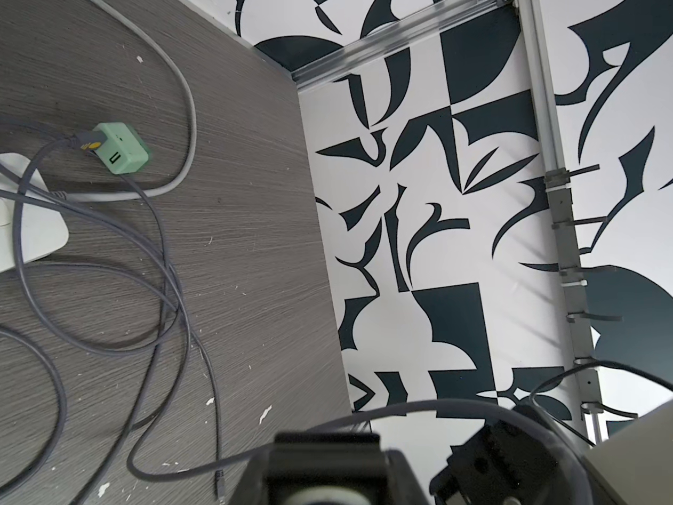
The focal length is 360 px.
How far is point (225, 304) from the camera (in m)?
0.488
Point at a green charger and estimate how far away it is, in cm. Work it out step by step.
Pixel: (124, 154)
Edge pixels: (102, 161), (136, 132)
Size in pixels = √((136 − 102)² + (161 − 132)²) = 45 px
Real size ≈ 4.4 cm
Depth = focal length × real size / size in pixels = 360 × 4.4 / 45 = 35.2 cm
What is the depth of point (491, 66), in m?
0.665
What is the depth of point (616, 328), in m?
0.620
